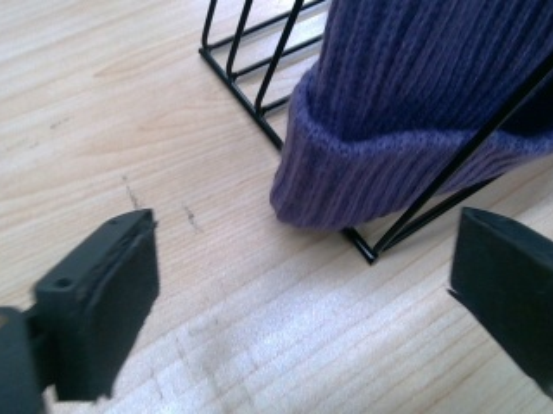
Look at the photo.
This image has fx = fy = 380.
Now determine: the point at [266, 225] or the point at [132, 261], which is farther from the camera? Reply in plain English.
The point at [266, 225] is deeper.
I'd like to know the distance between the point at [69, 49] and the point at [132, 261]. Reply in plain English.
About 8.5 inches.
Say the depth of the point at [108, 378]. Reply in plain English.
Maybe 2.8 inches.
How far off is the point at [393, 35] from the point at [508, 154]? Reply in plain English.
~2.6 inches
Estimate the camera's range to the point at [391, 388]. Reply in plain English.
Depth: 5.4 inches.
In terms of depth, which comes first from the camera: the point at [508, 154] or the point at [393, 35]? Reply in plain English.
The point at [393, 35], by the look of it.
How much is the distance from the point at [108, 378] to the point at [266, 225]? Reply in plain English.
4.2 inches
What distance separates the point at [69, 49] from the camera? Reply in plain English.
9.2 inches.
